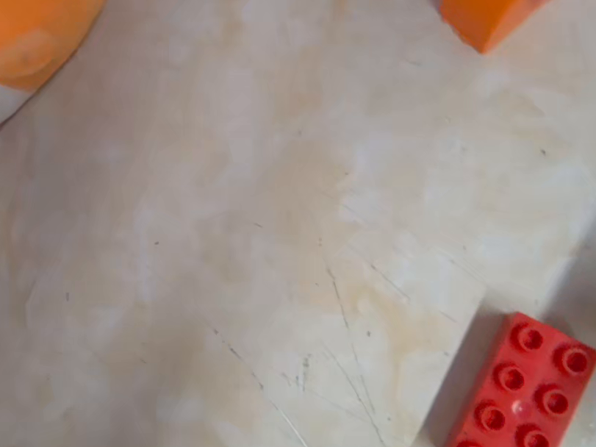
distance camera the surface at [38, 28]
Answer in inches. Round it.
9 inches
Check whether the distance from the camera to the surface at [252, 337] exceeds 5 inches.
yes
What depth does the camera see the surface at [170, 342] at (inches)? Round it.
10 inches
